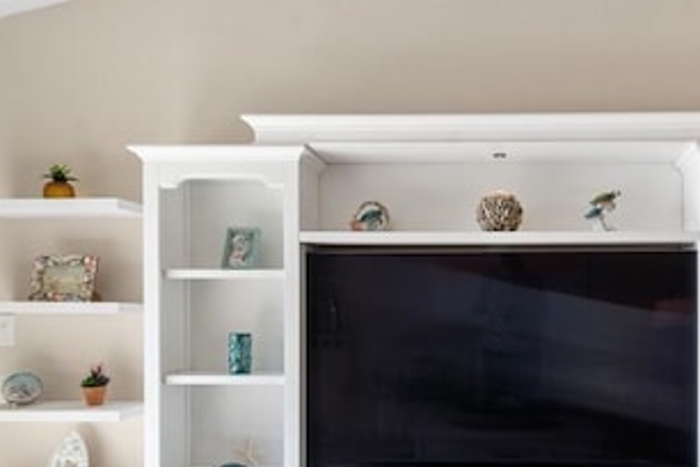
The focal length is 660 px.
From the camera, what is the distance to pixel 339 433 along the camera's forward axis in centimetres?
242

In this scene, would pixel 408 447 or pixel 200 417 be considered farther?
pixel 200 417

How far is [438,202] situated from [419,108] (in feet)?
1.29

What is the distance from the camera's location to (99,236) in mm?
3069

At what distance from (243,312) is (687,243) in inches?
69.1

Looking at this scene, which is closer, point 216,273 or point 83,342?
point 216,273

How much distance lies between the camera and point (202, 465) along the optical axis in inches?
109

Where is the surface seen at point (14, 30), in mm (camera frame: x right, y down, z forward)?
(-1317, -799, 3267)

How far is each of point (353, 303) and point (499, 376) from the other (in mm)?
597

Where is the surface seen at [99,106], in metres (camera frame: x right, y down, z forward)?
(-0.98, -0.49, 3.14)

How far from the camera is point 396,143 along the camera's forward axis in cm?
257

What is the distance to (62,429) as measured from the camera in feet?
9.87

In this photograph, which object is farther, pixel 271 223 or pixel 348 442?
pixel 271 223

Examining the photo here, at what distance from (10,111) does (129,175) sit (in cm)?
56

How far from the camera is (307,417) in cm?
245

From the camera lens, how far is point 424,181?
2730 millimetres

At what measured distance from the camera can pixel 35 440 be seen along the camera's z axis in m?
3.04

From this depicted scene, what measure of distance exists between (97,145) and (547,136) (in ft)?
6.12

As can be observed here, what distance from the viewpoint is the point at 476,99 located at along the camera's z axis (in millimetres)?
2749

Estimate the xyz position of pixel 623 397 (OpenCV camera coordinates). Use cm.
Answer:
(97, 58, 218)

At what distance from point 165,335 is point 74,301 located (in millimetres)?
429
